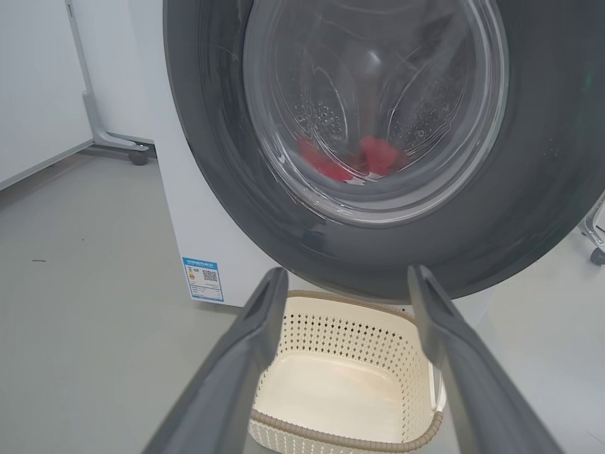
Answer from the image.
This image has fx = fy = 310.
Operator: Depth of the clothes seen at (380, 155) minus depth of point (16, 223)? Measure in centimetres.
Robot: -21.9cm.
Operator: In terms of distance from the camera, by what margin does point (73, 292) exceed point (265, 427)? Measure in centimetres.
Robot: 26.7cm.
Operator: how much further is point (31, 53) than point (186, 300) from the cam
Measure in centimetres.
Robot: 17.8cm.
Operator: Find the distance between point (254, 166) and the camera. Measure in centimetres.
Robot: 42.7cm.
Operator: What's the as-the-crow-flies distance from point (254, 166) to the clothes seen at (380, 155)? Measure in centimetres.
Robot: 19.7cm.
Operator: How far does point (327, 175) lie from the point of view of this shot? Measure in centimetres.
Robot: 46.6cm.
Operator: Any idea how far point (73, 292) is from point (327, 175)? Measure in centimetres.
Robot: 50.1cm.
